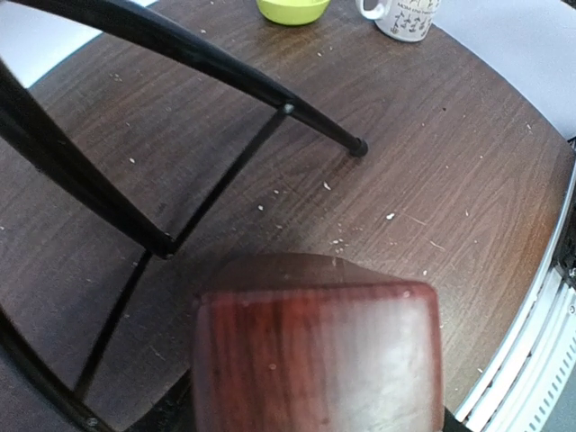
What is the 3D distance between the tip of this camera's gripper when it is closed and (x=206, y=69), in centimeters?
12.3

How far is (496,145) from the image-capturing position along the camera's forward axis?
1.092 ft

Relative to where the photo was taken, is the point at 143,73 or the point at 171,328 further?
the point at 143,73

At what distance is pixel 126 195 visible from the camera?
0.275 metres

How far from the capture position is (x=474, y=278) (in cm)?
27.2

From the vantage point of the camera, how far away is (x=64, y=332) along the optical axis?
0.225 meters

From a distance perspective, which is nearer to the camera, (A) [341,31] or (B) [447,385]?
(B) [447,385]

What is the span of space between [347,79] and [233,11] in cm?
22.3

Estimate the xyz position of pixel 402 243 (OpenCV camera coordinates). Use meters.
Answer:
(0.103, 0.018, 0.279)

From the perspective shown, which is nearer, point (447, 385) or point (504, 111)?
point (447, 385)

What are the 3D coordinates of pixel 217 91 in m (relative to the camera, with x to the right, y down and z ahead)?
(-0.091, -0.156, 0.324)

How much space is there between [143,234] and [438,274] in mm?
260

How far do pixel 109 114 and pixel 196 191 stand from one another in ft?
0.554

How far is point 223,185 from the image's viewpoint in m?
0.196

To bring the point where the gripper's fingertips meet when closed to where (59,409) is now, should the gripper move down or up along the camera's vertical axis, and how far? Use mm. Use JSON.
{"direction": "down", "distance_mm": 27}

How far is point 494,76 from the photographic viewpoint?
0.387 m

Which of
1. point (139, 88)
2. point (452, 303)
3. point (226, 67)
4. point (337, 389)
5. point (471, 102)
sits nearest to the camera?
point (337, 389)

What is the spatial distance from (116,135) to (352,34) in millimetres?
347

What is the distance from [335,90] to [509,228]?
10.41 inches

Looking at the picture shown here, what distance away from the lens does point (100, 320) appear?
233 mm

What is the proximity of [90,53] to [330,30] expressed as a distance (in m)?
0.371

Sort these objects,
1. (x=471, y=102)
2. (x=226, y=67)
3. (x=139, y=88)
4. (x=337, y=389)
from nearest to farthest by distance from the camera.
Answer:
(x=337, y=389) → (x=226, y=67) → (x=139, y=88) → (x=471, y=102)

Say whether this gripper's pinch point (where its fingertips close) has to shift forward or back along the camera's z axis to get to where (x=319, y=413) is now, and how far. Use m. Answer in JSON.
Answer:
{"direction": "back", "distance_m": 0.041}

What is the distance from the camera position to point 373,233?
0.918ft

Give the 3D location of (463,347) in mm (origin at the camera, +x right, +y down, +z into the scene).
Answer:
(163, 119, 248)

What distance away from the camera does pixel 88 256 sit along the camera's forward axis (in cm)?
25.1

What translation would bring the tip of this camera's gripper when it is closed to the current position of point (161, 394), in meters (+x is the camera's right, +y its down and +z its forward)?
(-0.118, 0.095, 0.125)
